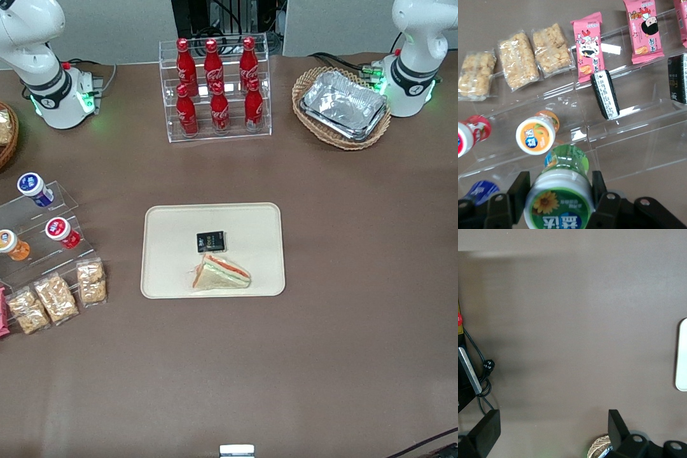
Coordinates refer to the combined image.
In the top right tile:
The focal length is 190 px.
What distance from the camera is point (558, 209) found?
0.135 metres

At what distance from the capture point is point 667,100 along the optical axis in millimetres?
405

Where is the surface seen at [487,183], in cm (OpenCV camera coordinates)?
(-13.7, 11.2, 29.6)

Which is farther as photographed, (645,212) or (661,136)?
(661,136)

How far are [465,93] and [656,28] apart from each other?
388 millimetres

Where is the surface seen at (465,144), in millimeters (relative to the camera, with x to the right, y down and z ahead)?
(-159, 44, 274)

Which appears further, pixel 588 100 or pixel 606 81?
pixel 588 100

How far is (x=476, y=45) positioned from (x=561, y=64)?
21.4 cm

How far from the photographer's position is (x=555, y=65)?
355mm

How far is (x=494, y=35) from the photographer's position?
16.13 inches

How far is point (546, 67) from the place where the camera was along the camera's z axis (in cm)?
36.0

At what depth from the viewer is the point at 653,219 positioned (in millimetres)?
86

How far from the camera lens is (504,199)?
104mm

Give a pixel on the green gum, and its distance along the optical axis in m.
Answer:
(558, 200), 0.133 m

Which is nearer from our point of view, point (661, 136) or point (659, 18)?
point (659, 18)

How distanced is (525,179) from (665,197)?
1.433 ft

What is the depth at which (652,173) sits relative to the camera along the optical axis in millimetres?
438

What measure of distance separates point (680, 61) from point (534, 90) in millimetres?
288
